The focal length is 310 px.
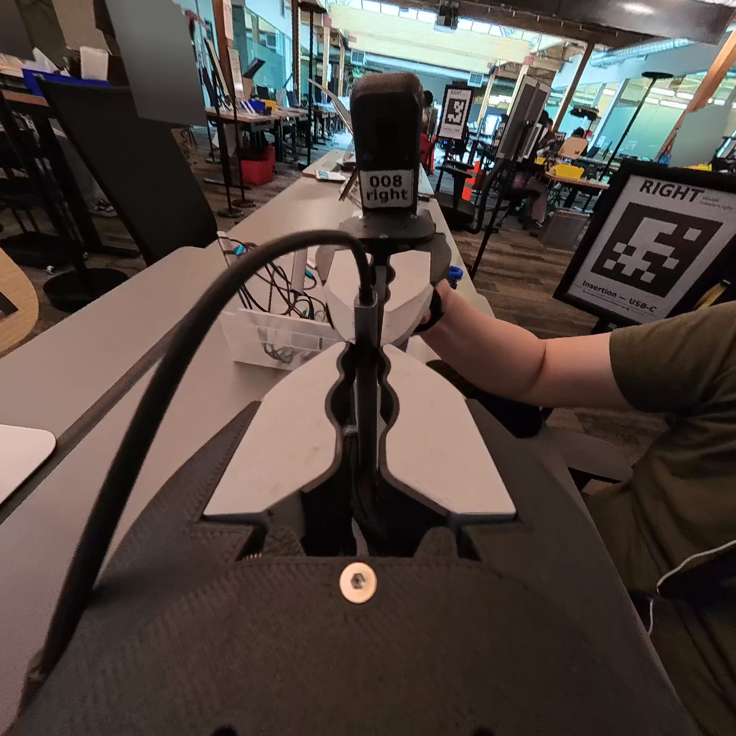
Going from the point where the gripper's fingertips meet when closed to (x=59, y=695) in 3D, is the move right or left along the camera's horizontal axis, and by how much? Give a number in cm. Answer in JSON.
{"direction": "left", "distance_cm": 4.2}

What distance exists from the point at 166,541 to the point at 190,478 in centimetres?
1.4

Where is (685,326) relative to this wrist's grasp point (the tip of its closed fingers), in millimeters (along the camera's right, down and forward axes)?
(331, -34, 177)

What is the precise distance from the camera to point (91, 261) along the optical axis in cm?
202.0

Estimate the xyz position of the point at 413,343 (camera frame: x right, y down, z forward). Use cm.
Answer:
(8.2, -4.4, 55.3)

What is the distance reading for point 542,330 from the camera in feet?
7.073

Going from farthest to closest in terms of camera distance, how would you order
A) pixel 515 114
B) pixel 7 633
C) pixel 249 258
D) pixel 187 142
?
1. pixel 187 142
2. pixel 515 114
3. pixel 7 633
4. pixel 249 258

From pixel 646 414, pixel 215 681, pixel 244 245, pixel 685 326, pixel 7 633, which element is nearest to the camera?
pixel 215 681

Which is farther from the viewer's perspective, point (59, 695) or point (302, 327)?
point (302, 327)

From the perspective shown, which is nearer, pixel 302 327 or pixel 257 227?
pixel 302 327

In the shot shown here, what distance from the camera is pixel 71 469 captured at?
310mm

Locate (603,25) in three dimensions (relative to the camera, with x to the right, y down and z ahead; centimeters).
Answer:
(317.5, -462.2, 416.3)

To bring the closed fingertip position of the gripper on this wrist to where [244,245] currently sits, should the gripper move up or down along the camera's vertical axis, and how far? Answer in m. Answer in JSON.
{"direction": "up", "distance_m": 0.171}

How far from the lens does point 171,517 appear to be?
0.208 feet

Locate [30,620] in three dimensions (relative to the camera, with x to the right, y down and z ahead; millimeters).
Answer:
(-245, 184, 225)

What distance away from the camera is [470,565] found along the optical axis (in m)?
0.052

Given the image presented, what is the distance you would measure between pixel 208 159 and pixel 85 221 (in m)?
3.640

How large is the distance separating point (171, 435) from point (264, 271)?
283 millimetres

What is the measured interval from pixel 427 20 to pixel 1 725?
24.676 feet

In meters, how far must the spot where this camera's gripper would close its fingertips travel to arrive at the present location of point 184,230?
1.072

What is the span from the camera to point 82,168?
2.217 metres

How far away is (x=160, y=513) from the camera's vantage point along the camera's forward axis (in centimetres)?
6.4

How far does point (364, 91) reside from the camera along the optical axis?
182 mm

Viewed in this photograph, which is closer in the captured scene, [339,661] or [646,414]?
[339,661]

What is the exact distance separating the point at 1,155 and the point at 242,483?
2.592 meters

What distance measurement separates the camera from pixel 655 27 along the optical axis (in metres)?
4.075

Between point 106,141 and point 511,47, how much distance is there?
6.922 metres
